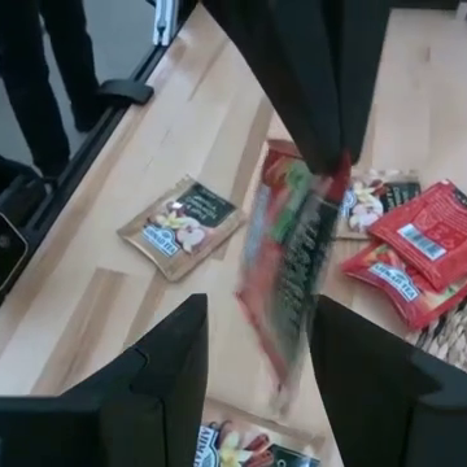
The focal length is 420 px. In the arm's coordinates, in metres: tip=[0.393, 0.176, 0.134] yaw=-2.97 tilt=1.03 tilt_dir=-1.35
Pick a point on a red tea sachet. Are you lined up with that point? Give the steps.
Red tea sachet: pixel (288, 265)
Going straight down, the gripper lands at: (258, 437)
Error right in the picture: about 0.009 m
Error up in the picture: about 0.009 m
Picture right, in the arm's axes = (cos(yaw), sin(yaw)) = (cos(-2.97), sin(-2.97)) = (-0.985, -0.171)
Picture up, in the arm's axes = (-sin(yaw), cos(yaw)) = (0.171, -0.985)
Move = error right * picture right + error up * picture up = 0.009 * (-0.985, -0.171) + 0.009 * (0.171, -0.985) = (-0.007, -0.010) m
Target = tip + move = (0.393, 0.176) + (-0.007, -0.010) = (0.386, 0.166) m
Length of the move = sqrt((-0.007)^2 + (-0.010)^2) = 0.012 m
Lined up (within 0.02 m)? 0.012 < 0.02, so yes
